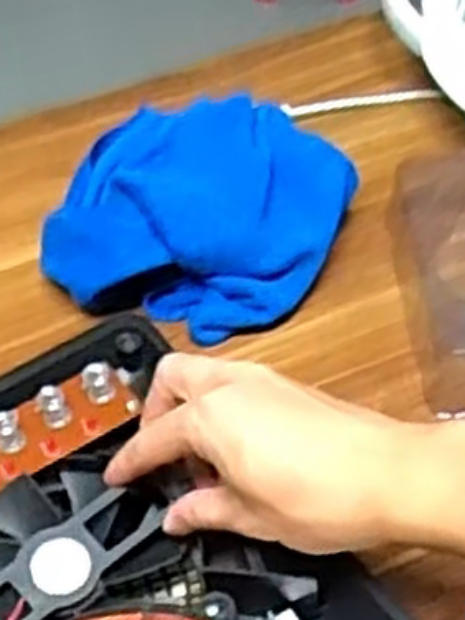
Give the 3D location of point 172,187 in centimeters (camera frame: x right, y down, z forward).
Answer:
(-3.3, -6.8, 65.2)

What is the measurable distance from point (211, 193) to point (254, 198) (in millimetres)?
25

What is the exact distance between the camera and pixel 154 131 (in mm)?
687

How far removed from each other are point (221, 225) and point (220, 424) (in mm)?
221

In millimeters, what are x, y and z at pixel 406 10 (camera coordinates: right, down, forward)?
(121, -205, 799)

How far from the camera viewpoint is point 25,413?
22.15 inches

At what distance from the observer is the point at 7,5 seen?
242.1 cm

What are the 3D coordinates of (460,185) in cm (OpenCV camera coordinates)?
(13.9, -7.5, 68.7)

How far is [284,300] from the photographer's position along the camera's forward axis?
2.170 feet

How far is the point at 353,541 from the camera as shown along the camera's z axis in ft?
1.403

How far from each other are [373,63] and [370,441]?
1.575 ft

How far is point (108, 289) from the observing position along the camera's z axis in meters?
0.661

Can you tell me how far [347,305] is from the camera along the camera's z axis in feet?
2.204

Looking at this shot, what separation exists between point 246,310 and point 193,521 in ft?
0.614

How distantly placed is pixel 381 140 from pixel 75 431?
33.1 cm

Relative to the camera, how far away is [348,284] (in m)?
0.690

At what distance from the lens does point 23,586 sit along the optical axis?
1.625 feet
